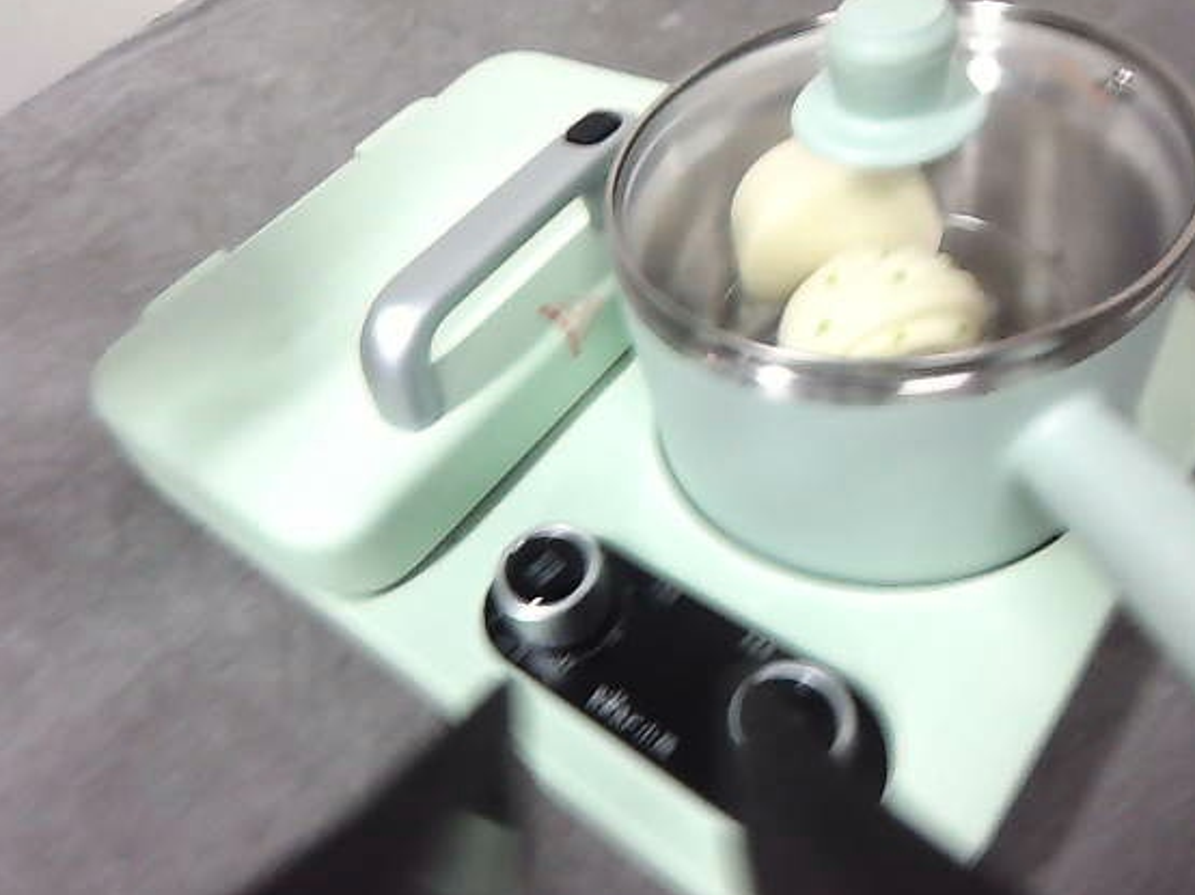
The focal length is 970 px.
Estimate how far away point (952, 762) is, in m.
0.253
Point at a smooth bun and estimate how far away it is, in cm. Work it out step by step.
Location: (831, 214)
Endpoints: (731, 238), (918, 173)
Span in the image = √((918 - 731)² + (238 - 173)²) = 198 px
Physical span ≈ 5.9 cm
Depth = focal length · physical span / span in the image = 970 · 5.9 / 198 = 28.9 cm
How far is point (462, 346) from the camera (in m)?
0.324
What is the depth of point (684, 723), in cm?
27.1
